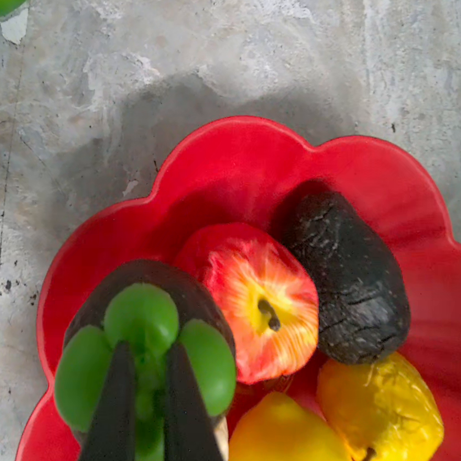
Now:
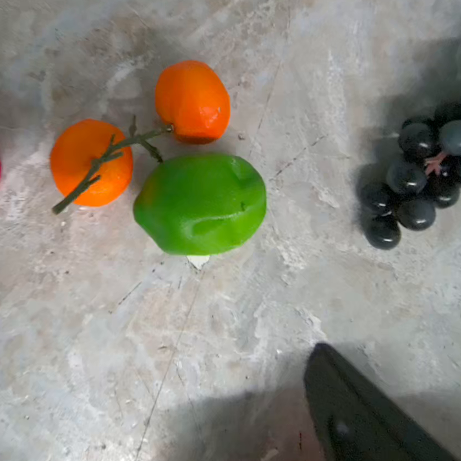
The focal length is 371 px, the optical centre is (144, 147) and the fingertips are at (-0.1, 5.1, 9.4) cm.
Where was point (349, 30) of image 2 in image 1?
out of view
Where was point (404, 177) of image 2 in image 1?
out of view
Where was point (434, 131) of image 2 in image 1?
out of view
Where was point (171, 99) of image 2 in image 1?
out of view
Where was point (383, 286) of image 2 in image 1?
[202, 14]
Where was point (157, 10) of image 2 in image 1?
out of view
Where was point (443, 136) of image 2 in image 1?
out of view
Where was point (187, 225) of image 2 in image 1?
out of view
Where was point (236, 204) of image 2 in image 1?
out of view
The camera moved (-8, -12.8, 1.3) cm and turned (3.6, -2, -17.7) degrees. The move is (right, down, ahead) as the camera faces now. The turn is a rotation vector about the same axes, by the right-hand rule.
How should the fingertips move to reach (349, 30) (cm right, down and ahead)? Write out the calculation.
Match in image 1: out of view, so can't triangulate
Depth by eye: about 24.1 cm
Right of the camera: about 13.4 cm
Down from the camera: about -7.1 cm
From the fingertips = (right, down, depth) - fingertips = (13.4, -7.1, 24.1) - (-0.1, 5.1, 9.4) = (13.5, -12.2, 14.7) cm
Between the fingers? no
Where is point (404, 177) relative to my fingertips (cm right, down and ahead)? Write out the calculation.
Match in image 1: out of view, so can't triangulate
Depth by eye: about 20.4 cm
Right of the camera = (x - centre x) * depth / focal length = (404 - 144) * 20.4 / 371 = 14.3 cm
Down from the camera = (y - centre y) * depth / focal length = (177 - 147) * 20.4 / 371 = 1.6 cm
From the fingertips = (right, down, depth) - fingertips = (14.3, 1.6, 20.4) - (-0.1, 5.1, 9.4) = (14.4, -3.5, 11.0) cm
Between the fingers? no
